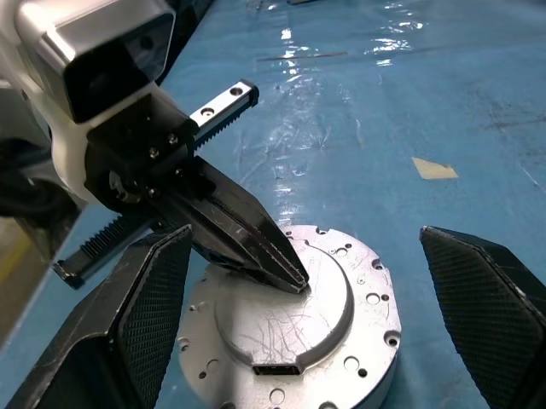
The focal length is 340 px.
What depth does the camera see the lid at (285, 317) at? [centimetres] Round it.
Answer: Around 12 centimetres.
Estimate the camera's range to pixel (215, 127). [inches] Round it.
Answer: About 6 inches from the camera.
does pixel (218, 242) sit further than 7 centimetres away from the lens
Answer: Yep
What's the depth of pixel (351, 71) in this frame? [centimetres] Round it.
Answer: Pixel (351, 71) sits about 40 centimetres away.
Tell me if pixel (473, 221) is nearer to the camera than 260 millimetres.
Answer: Yep
